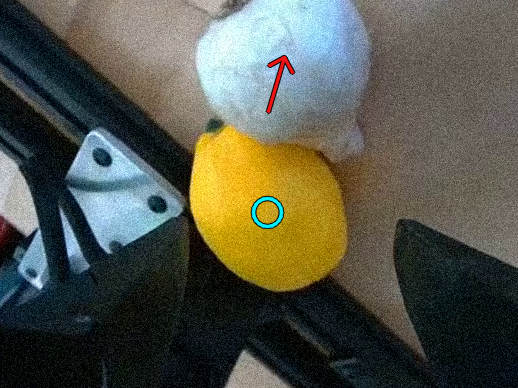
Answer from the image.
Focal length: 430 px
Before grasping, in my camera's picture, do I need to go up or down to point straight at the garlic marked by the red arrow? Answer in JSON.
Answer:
{"result": "up"}
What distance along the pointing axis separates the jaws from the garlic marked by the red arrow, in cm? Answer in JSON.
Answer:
{"result_cm": 0.6}
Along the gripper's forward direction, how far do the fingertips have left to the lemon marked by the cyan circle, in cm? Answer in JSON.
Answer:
{"result_cm": 1.8}
